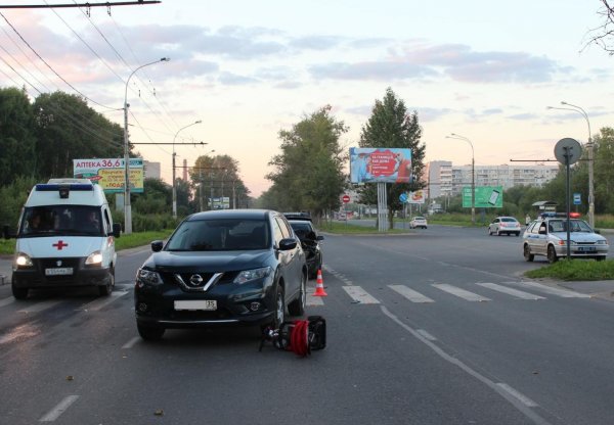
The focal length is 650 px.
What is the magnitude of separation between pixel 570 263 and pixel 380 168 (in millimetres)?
41756

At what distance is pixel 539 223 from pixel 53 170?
68.4m

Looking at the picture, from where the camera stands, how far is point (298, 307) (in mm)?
10609

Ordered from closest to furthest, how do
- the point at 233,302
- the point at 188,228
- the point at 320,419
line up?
the point at 320,419 < the point at 233,302 < the point at 188,228

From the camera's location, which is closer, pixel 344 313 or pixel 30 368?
pixel 30 368

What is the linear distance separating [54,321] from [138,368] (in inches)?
169

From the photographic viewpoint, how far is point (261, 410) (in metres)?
5.38

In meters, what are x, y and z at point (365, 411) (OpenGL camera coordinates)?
(0.48, -1.64, -5.34)

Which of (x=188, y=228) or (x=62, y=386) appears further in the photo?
(x=188, y=228)

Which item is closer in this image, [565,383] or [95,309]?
[565,383]

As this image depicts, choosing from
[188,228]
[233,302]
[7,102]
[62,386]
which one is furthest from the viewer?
[7,102]

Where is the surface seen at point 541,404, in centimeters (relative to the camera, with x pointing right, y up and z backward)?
(201, -164, -555)

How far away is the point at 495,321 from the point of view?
33.3 ft

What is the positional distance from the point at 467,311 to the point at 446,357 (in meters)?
4.01

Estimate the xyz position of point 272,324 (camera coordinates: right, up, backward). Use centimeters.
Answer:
(-44, -143, -830)

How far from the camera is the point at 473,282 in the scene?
16.3 metres

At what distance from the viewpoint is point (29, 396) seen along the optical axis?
19.3ft

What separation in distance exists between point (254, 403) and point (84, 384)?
1.85 metres

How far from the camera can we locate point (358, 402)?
5617 millimetres

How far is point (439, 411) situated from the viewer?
5324 mm

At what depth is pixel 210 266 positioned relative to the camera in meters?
7.81

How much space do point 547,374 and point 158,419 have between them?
12.9 ft

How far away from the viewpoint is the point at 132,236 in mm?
40438
